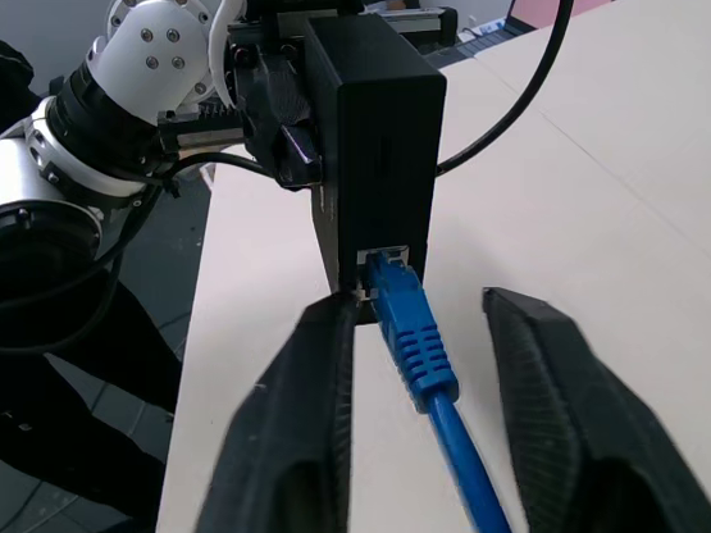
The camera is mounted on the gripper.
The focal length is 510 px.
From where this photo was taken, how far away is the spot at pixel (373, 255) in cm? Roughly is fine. 13 centimetres
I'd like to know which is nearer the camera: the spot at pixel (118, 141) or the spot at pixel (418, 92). the spot at pixel (418, 92)
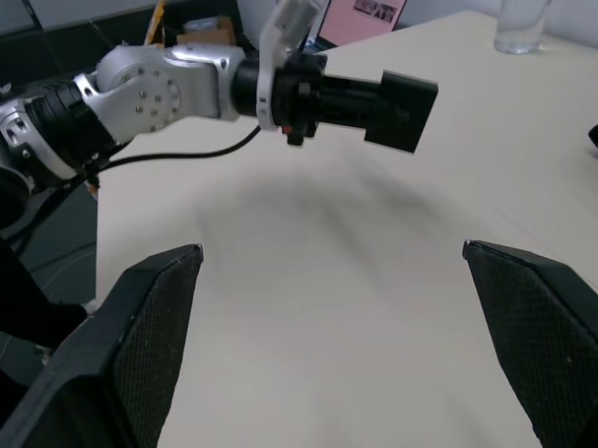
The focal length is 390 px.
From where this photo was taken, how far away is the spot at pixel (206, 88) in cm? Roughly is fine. 32 centimetres
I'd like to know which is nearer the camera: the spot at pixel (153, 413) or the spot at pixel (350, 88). the spot at pixel (153, 413)
